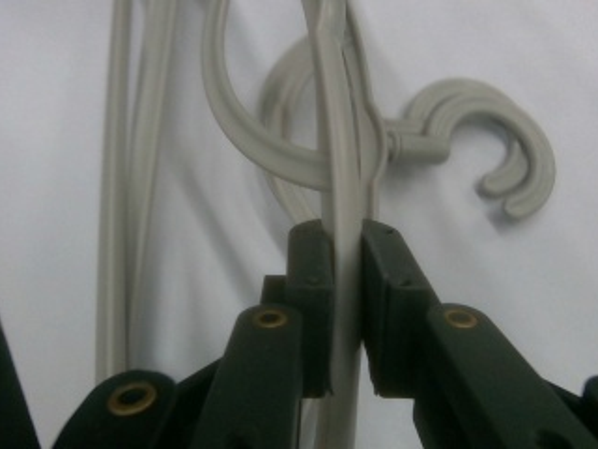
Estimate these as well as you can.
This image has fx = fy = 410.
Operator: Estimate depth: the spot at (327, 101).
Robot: Maybe 0.115 m.
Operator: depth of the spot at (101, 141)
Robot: It's 0.195 m away.
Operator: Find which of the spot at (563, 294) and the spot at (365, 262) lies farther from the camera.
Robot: The spot at (563, 294) is deeper.
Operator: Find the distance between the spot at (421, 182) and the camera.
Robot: Approximately 0.193 m.
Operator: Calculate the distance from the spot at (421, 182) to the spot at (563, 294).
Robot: Straight line: 0.080 m.
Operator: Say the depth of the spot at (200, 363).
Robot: About 0.166 m from the camera.
